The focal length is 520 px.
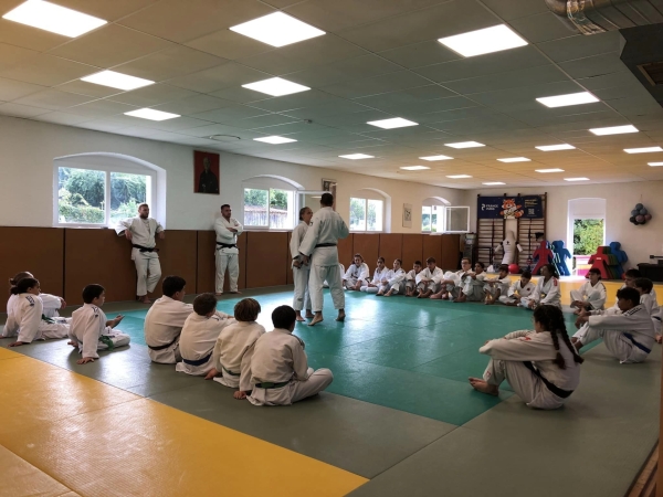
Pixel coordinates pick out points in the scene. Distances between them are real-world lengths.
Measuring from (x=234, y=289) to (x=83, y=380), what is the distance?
227 inches

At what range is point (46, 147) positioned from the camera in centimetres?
778

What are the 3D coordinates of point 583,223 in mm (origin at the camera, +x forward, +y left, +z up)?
(16484, -7971, 785)

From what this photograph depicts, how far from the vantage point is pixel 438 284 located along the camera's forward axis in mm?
9820

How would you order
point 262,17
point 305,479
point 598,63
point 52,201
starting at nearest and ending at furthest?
1. point 305,479
2. point 262,17
3. point 598,63
4. point 52,201

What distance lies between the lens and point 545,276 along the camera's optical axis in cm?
802

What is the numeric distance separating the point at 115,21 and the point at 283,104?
9.03 feet

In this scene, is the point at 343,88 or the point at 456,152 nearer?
the point at 343,88

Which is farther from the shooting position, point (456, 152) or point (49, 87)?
point (456, 152)

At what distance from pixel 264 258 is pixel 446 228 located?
833cm

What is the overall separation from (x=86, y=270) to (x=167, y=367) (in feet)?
14.2

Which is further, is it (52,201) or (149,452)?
(52,201)

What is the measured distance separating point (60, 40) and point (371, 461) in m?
4.19

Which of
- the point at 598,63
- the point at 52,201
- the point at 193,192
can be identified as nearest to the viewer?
the point at 598,63

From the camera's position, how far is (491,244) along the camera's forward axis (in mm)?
17969

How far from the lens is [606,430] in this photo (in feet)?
10.8

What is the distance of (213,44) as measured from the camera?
4496 millimetres

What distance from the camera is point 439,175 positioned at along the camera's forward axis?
46.0 ft

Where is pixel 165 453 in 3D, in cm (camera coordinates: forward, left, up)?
(282, 90, -111)

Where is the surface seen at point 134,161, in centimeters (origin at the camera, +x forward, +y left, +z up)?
(916, 346, 152)

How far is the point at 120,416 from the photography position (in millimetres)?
3355

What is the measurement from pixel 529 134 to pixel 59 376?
722 cm

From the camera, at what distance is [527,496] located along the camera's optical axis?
94.7 inches
